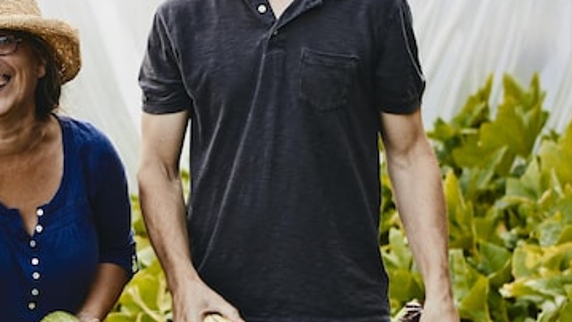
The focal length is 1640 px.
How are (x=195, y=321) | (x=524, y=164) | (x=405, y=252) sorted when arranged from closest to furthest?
(x=195, y=321)
(x=405, y=252)
(x=524, y=164)

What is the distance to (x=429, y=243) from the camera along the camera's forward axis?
2824mm

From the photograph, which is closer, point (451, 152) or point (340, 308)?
point (340, 308)

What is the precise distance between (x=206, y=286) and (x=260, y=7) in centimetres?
48

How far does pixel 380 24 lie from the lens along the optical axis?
9.09ft

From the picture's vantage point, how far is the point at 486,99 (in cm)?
685

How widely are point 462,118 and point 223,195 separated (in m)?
4.05

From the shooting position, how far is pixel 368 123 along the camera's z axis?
2835 mm

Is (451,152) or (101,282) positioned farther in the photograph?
(451,152)

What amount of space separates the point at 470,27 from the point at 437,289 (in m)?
4.66

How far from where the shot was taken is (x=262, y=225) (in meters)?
2.78

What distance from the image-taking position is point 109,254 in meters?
2.87

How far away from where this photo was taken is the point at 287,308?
9.12 feet

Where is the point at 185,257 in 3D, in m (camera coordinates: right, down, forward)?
(-0.17, 0.16, 2.80)

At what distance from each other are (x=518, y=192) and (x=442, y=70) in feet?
4.89

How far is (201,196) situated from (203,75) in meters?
0.22

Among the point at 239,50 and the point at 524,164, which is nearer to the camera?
the point at 239,50

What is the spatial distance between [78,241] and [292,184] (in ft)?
1.22

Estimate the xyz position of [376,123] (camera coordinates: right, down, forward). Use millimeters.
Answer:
(157, -65, 2863)

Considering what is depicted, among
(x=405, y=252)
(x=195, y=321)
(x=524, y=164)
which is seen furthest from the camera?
(x=524, y=164)

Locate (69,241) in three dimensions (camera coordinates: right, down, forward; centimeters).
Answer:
(-36, 14, 275)

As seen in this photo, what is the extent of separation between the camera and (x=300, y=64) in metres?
2.74

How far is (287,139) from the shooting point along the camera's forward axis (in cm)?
276
